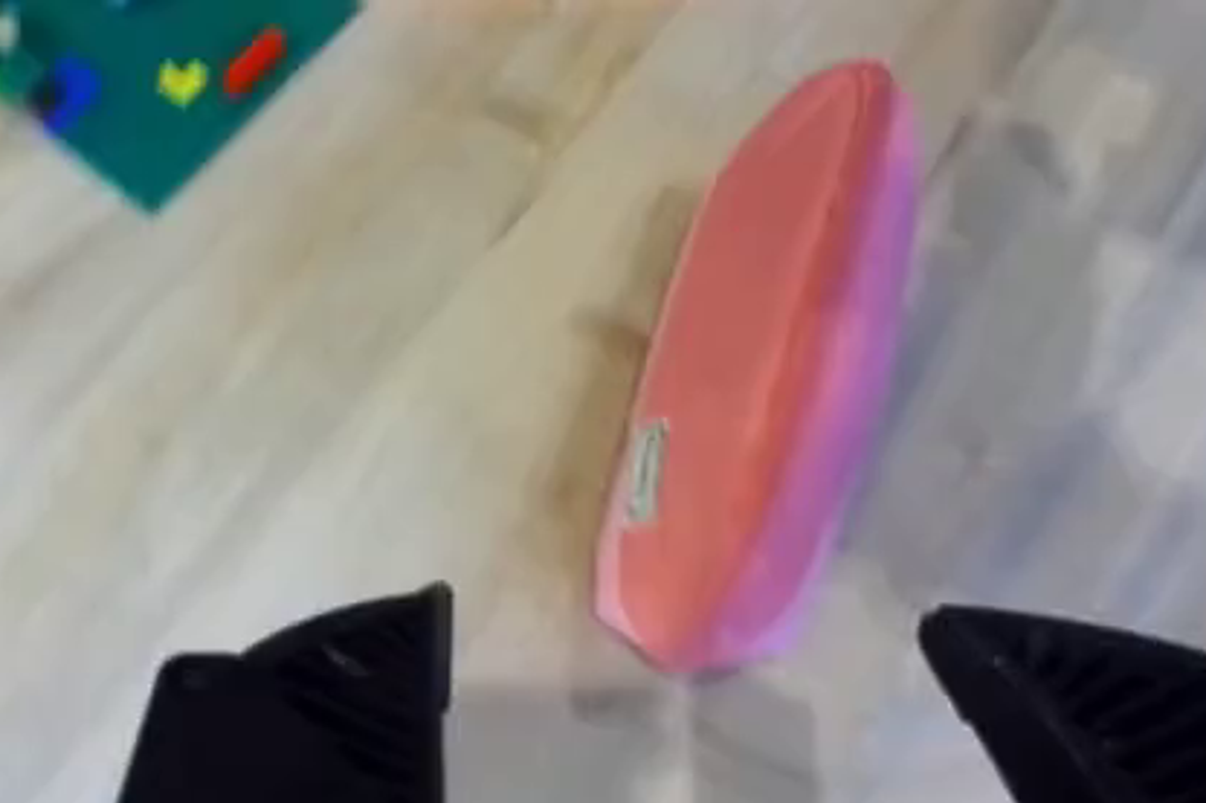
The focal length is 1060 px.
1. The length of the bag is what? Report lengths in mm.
226mm
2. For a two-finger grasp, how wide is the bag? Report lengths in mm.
80mm
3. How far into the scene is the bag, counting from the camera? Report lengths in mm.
324mm
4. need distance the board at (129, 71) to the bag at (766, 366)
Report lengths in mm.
299mm
